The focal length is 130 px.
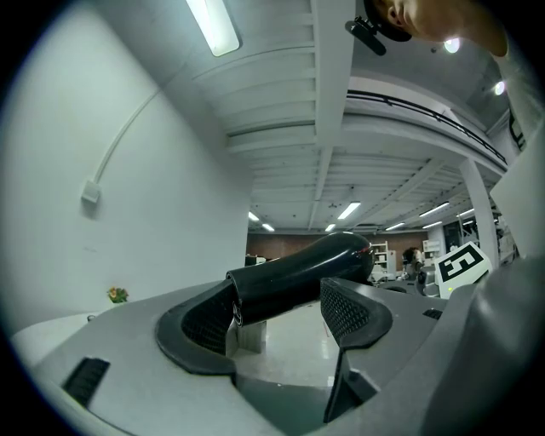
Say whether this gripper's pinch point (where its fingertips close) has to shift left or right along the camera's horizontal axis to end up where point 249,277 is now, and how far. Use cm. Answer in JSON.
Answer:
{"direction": "left", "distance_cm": 2.8}

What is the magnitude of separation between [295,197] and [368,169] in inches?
68.53

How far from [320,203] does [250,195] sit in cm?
210.9

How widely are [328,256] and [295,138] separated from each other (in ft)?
4.98

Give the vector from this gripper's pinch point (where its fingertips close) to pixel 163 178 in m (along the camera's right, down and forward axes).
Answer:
(-0.783, -0.334, 0.597)

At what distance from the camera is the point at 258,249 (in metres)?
5.88

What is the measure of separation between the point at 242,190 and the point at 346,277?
198.8 centimetres

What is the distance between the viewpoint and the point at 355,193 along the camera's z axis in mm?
2755

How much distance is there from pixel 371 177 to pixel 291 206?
7.296ft

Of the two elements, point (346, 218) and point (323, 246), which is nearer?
point (323, 246)

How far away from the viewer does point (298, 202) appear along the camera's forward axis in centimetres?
339.2

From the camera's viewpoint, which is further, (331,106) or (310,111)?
(310,111)

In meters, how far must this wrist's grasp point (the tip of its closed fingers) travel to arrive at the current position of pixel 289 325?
3.07

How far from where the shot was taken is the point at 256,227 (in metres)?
5.40

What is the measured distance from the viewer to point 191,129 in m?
0.89

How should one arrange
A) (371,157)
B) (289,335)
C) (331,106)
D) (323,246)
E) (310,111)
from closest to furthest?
(323,246), (331,106), (310,111), (371,157), (289,335)

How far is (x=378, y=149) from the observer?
56.48 inches

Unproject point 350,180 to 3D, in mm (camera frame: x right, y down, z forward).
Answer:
(1486, -761, 2323)

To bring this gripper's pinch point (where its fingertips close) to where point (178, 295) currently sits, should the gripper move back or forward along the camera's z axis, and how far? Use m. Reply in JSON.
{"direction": "back", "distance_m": 0.050}

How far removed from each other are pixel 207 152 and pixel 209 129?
256 mm

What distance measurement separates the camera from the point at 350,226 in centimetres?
517.5

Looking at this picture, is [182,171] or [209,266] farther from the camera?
[209,266]

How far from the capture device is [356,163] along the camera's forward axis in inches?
72.12

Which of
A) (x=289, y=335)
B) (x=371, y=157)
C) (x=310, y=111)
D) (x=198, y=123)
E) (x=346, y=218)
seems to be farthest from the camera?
(x=346, y=218)

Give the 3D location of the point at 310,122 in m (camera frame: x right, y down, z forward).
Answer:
(0.391, -1.096, 1.240)

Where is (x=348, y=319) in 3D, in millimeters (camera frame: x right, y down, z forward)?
(44, 61, 60)

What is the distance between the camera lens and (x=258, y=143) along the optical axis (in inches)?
54.34
